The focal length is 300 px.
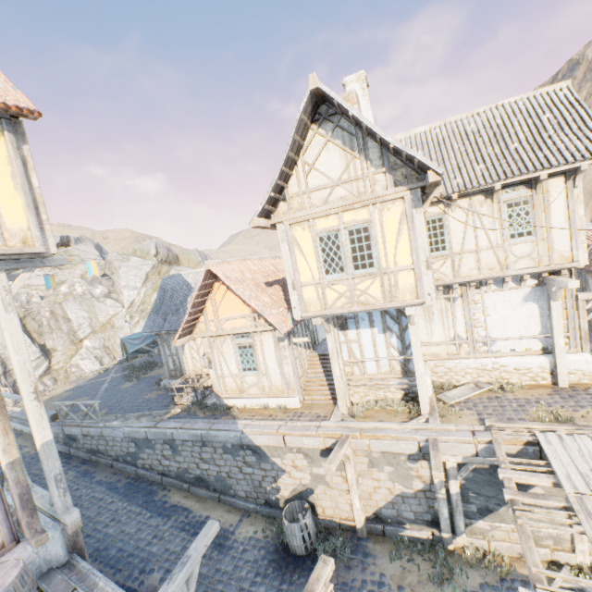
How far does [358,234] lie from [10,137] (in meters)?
8.28

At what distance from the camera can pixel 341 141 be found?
801 cm

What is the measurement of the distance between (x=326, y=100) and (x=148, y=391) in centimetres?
1706

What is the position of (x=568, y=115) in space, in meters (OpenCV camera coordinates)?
(8.71, -5.78, 9.47)

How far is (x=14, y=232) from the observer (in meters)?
6.27

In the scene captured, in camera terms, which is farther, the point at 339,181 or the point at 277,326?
the point at 277,326

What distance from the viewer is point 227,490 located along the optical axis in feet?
37.9

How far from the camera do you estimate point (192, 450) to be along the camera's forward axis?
11.8 m

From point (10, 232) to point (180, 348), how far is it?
11.4m

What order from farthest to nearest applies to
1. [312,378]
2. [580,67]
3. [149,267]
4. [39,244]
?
[580,67]
[149,267]
[312,378]
[39,244]

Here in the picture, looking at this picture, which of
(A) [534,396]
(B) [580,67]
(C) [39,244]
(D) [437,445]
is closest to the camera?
(C) [39,244]

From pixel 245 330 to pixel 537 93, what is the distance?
44.7 feet

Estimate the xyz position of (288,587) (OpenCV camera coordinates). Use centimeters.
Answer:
(-22, 830, 842)

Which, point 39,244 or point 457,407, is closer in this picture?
point 39,244

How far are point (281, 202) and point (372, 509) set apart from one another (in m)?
10.1

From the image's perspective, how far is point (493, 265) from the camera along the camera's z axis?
9.95 metres

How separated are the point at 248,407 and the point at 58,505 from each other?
6.86 m

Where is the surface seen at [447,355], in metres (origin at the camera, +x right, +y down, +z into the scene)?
(5.86, 2.31, 11.46)

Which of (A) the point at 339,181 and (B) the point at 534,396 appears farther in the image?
(B) the point at 534,396

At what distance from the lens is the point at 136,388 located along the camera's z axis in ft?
60.0

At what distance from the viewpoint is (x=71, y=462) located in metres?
13.9

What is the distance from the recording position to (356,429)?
9477 mm

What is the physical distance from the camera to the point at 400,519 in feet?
30.3
